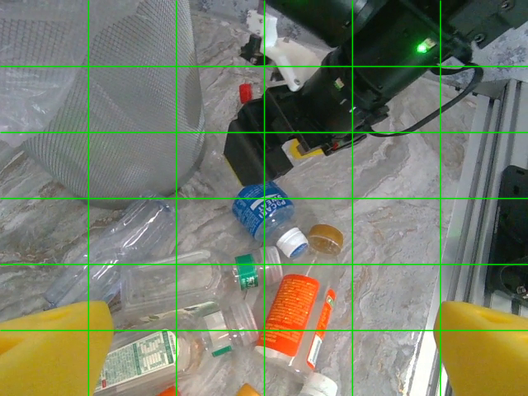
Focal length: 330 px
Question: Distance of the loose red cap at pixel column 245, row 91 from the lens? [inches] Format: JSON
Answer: {"value_in": 19.1}

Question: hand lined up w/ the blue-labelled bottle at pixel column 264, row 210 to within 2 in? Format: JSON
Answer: {"value": false}

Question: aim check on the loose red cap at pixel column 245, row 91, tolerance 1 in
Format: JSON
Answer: {"value": false}

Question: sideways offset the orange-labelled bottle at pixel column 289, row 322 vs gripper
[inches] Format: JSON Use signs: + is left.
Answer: {"left_in": -0.6}

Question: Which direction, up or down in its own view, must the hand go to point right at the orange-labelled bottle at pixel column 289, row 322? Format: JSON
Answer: {"value": "down"}

